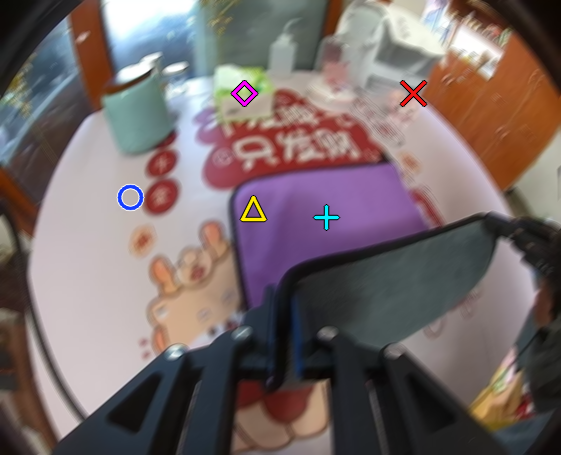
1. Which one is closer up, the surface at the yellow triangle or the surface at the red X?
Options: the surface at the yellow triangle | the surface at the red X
the surface at the yellow triangle
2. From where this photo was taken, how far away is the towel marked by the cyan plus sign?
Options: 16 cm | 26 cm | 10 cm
26 cm
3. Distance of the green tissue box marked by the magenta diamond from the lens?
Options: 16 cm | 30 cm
30 cm
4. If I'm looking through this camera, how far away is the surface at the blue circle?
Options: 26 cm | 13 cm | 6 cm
26 cm
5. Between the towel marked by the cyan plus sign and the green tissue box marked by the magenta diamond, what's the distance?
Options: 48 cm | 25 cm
25 cm
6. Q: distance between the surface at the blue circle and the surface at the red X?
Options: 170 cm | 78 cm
78 cm
